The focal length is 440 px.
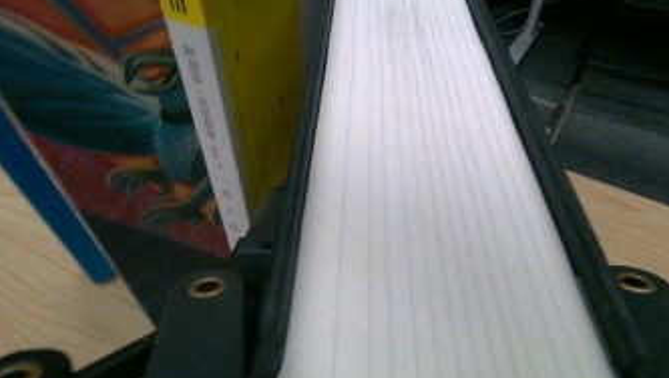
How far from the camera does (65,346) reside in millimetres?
267

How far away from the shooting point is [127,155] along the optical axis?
19.5 cm

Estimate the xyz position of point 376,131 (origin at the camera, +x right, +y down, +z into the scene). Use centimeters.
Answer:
(0.9, -1.2, 9.1)

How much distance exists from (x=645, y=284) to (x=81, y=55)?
183 mm

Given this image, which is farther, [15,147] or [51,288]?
[51,288]

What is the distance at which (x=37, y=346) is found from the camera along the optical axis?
0.27 meters

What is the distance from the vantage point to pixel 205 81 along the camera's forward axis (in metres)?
0.14

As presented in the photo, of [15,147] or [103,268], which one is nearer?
[15,147]

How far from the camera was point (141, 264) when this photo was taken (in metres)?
0.24

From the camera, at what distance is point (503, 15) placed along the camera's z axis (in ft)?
6.07

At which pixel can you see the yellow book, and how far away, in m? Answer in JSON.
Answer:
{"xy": [236, 65], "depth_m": 0.143}

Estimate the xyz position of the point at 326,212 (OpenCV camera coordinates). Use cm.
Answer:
(-0.1, 0.4, 7.8)

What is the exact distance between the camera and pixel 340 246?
73 mm

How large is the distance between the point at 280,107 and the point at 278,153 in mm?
21

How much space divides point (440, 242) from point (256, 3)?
0.343ft

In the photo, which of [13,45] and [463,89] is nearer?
[463,89]

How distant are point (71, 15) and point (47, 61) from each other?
1.9 centimetres

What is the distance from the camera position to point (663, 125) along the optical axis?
136.5 centimetres
